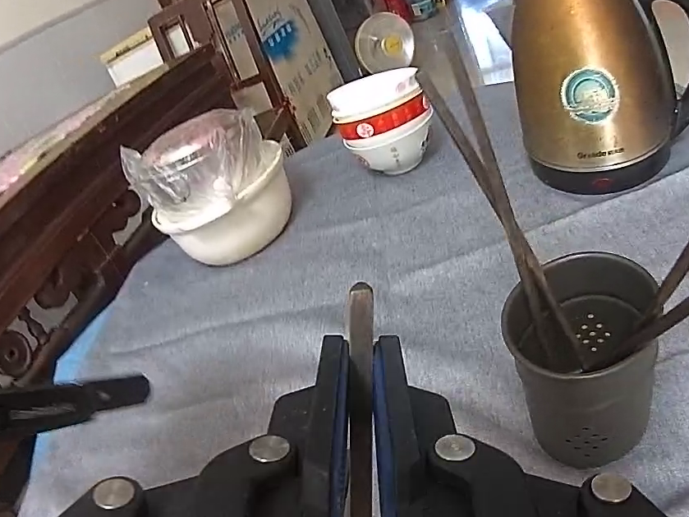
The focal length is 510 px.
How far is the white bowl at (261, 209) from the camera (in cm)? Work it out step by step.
Actual size ≈ 15.2 cm
Opposite edges: (181, 246), (288, 179)
Apparent size = sqrt((288 - 181)^2 + (246 - 179)^2) = 126 px
Distance from the camera = focal length * actual size / apparent size = 510 * 15.2 / 126 = 61.5 cm
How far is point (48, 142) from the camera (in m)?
0.825
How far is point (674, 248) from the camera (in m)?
0.345
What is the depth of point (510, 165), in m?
0.538
